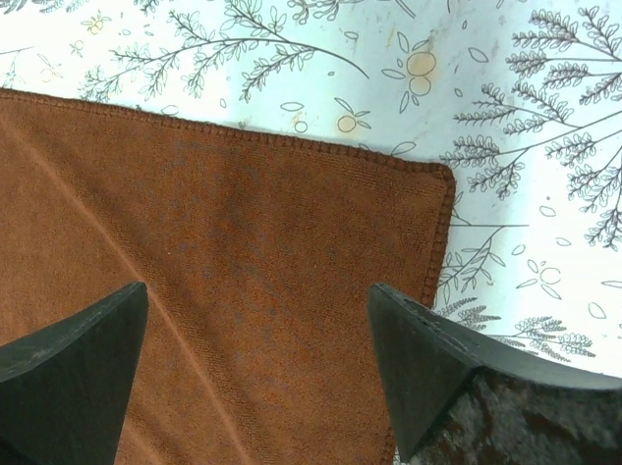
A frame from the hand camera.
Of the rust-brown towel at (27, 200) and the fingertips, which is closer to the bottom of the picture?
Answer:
the fingertips
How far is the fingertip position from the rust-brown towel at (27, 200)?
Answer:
approximately 183 millimetres
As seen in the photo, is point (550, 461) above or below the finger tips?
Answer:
below
